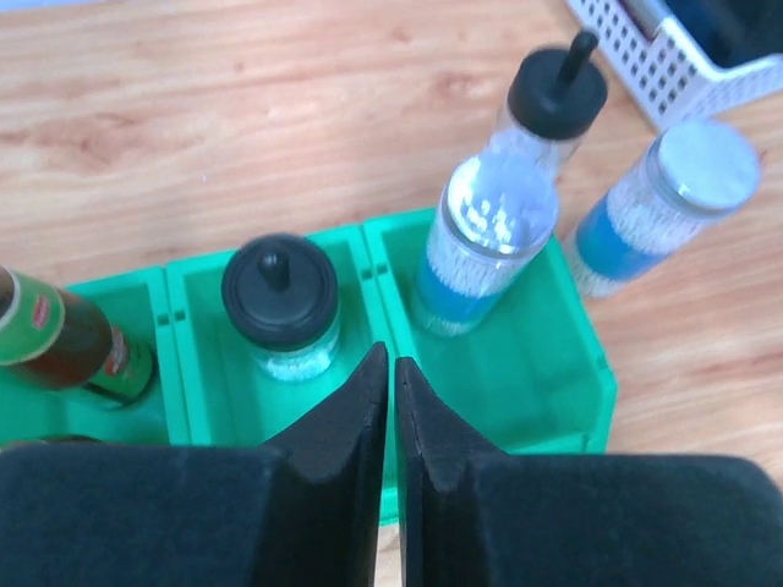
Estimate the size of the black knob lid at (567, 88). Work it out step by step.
Physical size ≈ 6.5 cm
Endpoints: (510, 112), (602, 74)
Apparent size = √((602 − 510)² + (112 − 74)²) = 100 px
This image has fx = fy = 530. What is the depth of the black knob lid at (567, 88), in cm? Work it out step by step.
Depth = focal length × physical size ÷ apparent size = 530 × 6.5 ÷ 100 = 34.5 cm
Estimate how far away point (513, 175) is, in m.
0.266
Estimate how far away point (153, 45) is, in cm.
45.9
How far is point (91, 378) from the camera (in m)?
0.281
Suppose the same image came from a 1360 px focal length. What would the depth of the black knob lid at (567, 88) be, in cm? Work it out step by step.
Depth = focal length × physical size ÷ apparent size = 1360 × 6.5 ÷ 100 = 88.4 cm
